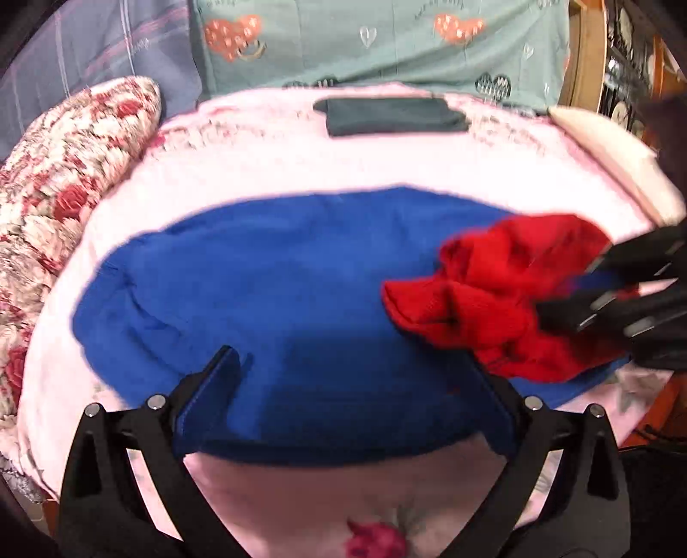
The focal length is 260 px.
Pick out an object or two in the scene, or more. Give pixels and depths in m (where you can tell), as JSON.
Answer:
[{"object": "green heart-print sheet", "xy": [386, 38]}, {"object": "dark folded cloth", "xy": [390, 114], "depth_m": 0.392}, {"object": "floral pillow", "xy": [64, 189]}, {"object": "pink bed cover", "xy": [343, 158], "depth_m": 0.320}]

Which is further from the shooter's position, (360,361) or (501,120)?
(501,120)

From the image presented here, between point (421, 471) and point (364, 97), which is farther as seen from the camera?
point (364, 97)

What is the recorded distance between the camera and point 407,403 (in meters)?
0.112

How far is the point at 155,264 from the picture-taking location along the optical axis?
0.140 metres

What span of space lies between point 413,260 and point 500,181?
0.234m

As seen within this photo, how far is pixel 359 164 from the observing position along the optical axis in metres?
0.309

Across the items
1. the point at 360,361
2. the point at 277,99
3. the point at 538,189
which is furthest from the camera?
the point at 277,99

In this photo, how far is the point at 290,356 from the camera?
12.6cm

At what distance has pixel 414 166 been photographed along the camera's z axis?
1.008 feet

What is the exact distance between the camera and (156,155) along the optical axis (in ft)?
1.246

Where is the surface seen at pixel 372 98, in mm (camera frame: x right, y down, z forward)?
(57, -341, 432)

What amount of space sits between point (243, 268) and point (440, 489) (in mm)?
164

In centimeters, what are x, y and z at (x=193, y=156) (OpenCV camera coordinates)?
(-24.9, -19.5, 35.8)

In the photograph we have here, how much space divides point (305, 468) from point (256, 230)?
149mm

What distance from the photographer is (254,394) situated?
110 mm

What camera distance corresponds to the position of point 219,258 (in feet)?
0.513

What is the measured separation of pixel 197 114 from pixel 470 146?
595mm
